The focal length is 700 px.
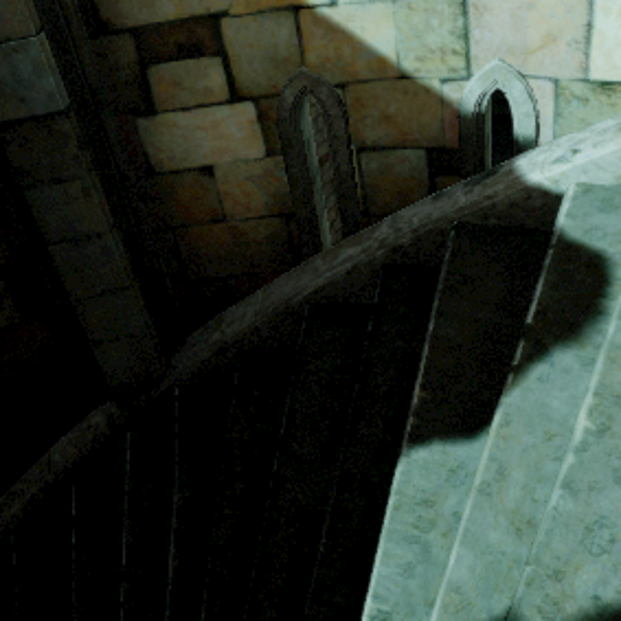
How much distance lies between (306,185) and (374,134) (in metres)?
0.51

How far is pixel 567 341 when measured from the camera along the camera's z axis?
91.9 inches

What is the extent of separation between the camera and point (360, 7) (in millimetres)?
3133

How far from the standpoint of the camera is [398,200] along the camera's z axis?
3863 mm

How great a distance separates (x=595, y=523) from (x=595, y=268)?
47.7 inches

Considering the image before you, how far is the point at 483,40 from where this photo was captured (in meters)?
3.10

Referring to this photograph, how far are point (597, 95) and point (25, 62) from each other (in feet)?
8.43

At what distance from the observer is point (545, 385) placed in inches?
87.6

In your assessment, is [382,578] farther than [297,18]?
No

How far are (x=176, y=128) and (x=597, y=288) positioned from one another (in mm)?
2262

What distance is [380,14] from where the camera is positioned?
10.3 feet

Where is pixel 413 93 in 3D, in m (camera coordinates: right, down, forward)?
(0.51, -1.10, 3.39)

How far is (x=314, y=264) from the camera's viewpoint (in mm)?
3920

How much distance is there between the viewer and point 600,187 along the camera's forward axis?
2881 millimetres

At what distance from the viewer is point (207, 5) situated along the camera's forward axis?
319 cm

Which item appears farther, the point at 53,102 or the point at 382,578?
the point at 53,102

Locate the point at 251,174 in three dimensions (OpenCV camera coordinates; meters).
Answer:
(-0.34, -0.79, 3.85)

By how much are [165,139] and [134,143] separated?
175 millimetres

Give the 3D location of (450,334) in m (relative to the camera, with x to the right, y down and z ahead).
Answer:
(0.54, 0.06, 2.78)

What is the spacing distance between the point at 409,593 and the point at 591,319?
3.37 feet
